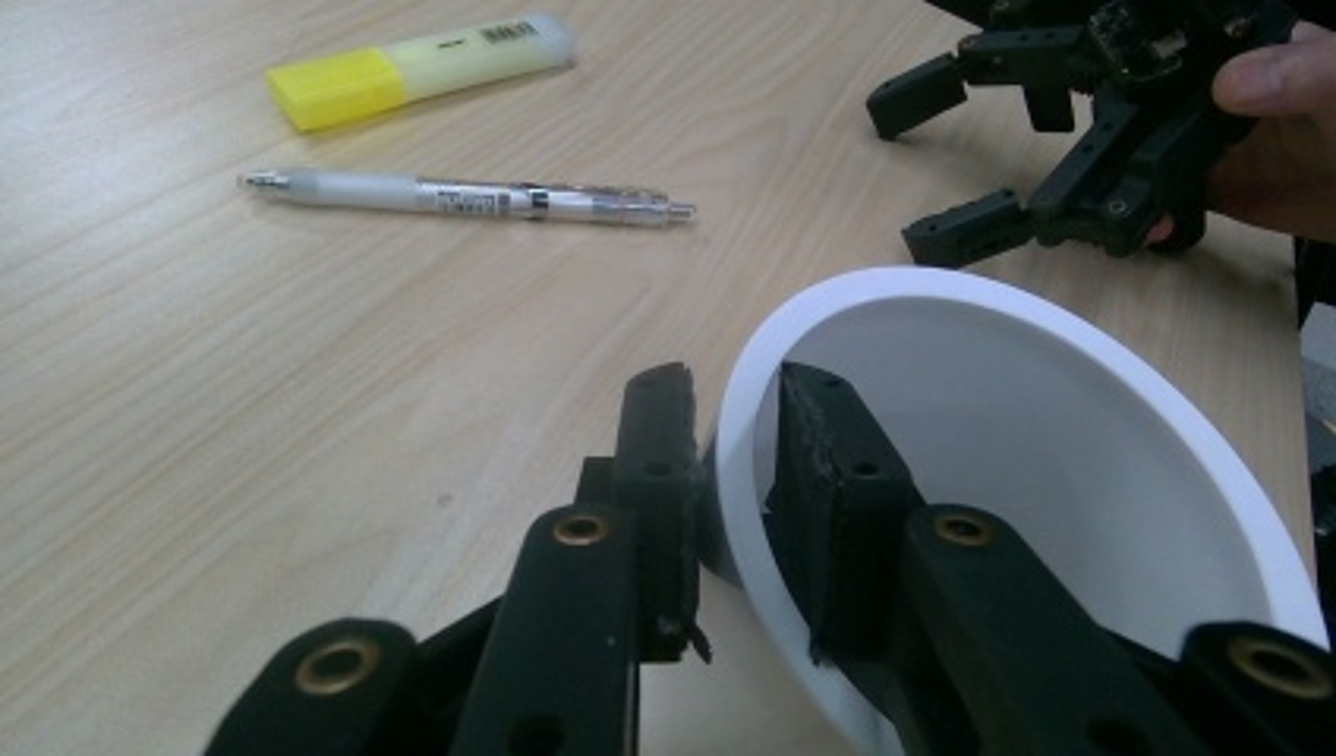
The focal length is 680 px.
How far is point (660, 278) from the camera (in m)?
0.234
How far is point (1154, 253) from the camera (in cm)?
30.5
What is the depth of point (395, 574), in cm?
16.2
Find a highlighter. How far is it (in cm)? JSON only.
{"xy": [332, 89], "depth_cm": 23.4}
